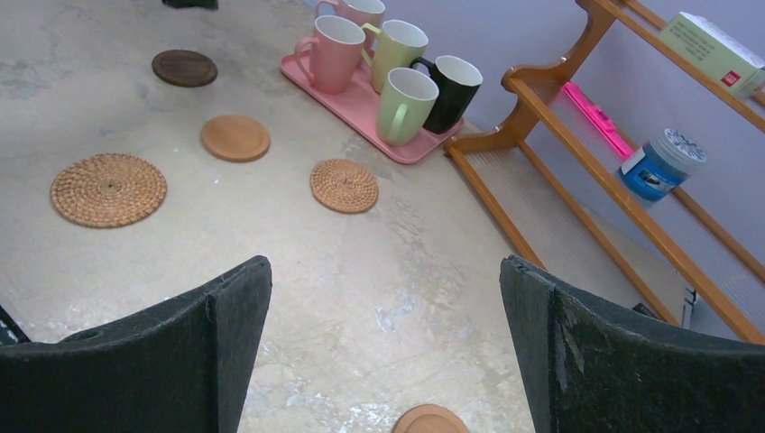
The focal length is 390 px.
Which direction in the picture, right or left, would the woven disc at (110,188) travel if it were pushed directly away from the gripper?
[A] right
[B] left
[B] left
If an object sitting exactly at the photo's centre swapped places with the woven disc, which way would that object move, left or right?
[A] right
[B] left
[B] left
